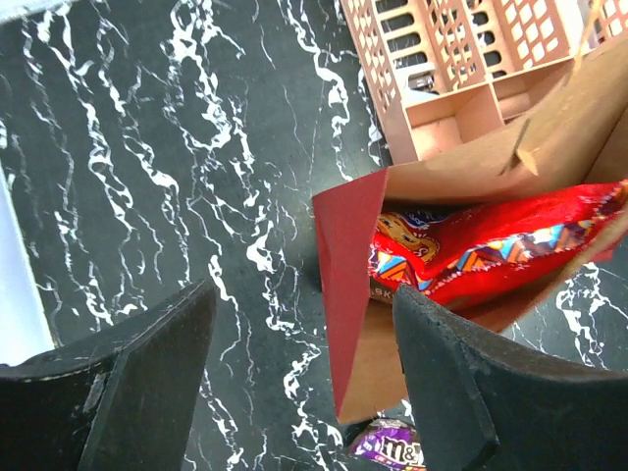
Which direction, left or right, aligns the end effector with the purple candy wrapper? Right
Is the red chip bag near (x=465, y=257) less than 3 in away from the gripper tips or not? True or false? False
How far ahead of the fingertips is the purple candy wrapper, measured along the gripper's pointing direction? Roughly 0.7 in
